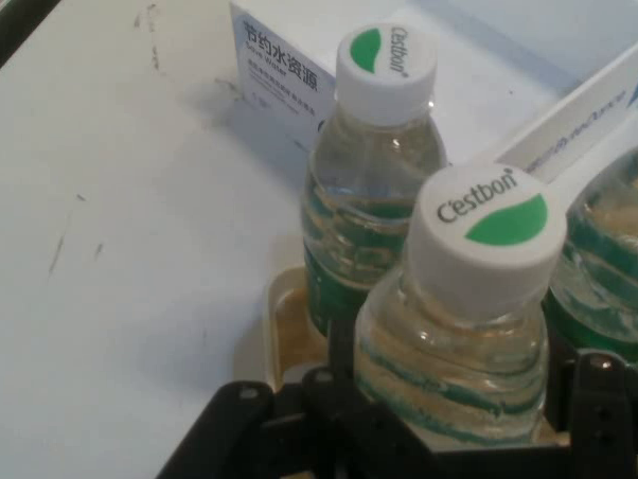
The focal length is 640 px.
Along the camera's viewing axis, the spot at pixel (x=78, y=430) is thirty-two centimetres out.
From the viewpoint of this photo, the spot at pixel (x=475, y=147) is forty-three centimetres away.
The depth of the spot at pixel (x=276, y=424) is thirteen centimetres.
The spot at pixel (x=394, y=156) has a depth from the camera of twenty-one centimetres.
